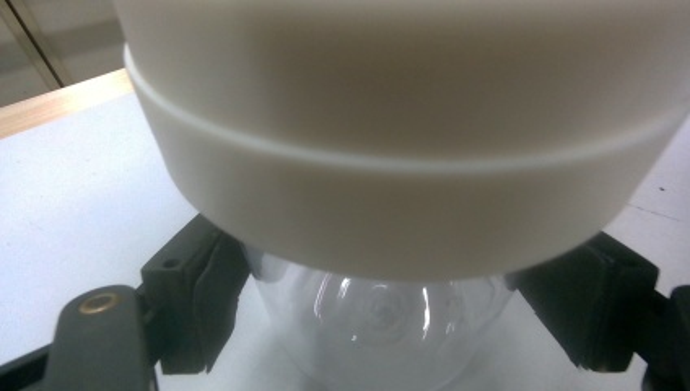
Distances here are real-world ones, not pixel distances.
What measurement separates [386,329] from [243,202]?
0.228 ft

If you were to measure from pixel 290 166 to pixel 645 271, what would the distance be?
0.223ft

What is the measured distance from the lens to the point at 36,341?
0.412 feet

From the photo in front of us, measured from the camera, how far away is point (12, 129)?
261mm

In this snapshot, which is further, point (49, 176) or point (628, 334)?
point (49, 176)

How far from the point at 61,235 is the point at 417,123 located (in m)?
0.187

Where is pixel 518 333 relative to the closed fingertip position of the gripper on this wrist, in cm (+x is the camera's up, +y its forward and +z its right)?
(-4.1, 1.1, 5.2)

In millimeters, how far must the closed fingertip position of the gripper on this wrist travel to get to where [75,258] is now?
133

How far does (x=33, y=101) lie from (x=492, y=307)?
370 mm

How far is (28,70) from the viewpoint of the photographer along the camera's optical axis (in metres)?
1.048

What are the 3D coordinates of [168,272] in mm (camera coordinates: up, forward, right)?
(-14, 64, -32)

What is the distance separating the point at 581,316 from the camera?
0.071 metres

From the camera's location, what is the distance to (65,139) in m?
0.213

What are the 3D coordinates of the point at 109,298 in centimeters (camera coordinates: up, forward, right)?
(-1.8, 6.2, -4.1)

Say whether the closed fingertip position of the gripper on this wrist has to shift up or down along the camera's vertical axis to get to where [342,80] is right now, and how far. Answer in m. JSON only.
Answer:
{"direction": "up", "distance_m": 0.019}

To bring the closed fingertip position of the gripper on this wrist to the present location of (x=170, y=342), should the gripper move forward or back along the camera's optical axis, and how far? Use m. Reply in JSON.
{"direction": "back", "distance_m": 0.046}

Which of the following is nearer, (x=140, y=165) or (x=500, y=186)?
(x=500, y=186)

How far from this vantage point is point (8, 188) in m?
0.183

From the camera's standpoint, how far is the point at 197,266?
6.8 cm

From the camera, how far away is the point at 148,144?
209 millimetres

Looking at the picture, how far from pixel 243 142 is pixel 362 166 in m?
0.014

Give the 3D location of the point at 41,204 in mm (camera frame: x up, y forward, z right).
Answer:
(-4, 174, -151)

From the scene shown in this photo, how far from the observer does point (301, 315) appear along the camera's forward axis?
10.8 centimetres

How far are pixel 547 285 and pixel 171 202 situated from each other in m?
0.163

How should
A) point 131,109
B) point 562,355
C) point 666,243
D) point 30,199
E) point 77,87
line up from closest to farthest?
point 562,355 → point 666,243 → point 30,199 → point 131,109 → point 77,87

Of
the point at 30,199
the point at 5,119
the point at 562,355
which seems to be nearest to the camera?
the point at 562,355

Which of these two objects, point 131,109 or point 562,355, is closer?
point 562,355
